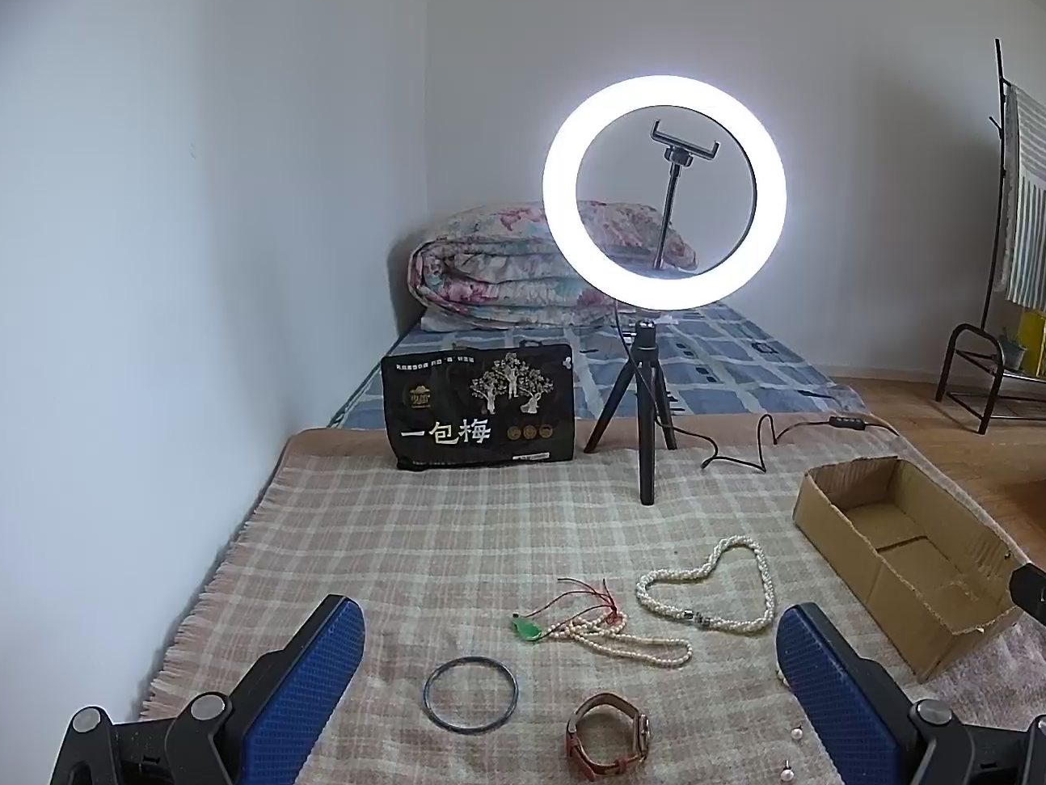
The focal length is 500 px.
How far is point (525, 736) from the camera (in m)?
0.310
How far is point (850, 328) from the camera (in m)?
1.839
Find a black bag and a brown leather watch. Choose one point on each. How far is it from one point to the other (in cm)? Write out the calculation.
Black bag: pixel (478, 411), depth ≈ 60.6 cm
Brown leather watch: pixel (605, 737), depth ≈ 31.0 cm
Gap across the image ≈ 28.7 cm
Depth gap = 60.6 − 31.0 = 29.6 cm
Total distance = √(gap across the image² + depth gap²) = √(28.7² + 29.6²) = 41.2 cm
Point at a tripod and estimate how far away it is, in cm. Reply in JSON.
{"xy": [649, 403], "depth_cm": 56.7}
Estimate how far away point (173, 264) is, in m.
0.358
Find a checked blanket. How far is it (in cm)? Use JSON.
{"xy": [419, 533], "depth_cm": 50.6}
